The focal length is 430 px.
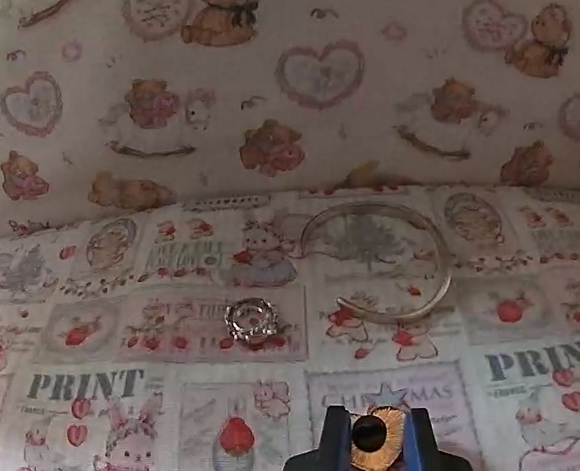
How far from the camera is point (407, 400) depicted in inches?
4.97

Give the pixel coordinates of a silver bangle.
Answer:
[388, 264]

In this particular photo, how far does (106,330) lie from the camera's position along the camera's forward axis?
0.511 ft

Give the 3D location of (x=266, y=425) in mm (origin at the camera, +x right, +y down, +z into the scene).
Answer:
(-9, 59, 124)

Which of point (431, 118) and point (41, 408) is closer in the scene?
point (41, 408)

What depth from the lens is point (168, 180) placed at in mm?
201

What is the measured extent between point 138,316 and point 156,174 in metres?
0.072

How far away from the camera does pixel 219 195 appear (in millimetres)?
210

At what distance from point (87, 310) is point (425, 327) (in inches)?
5.42

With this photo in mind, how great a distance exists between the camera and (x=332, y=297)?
161 millimetres

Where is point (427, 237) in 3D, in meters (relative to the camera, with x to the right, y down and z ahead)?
(0.060, 0.000, 0.180)

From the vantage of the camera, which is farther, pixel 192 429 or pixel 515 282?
pixel 515 282

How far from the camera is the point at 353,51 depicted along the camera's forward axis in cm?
16.1

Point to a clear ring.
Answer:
(249, 321)

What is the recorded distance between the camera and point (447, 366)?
0.134m

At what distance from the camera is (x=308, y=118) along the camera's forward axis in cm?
18.3

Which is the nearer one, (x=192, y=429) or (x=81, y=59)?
(x=192, y=429)

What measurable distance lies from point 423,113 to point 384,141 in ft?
0.074

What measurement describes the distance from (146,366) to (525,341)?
0.459 ft
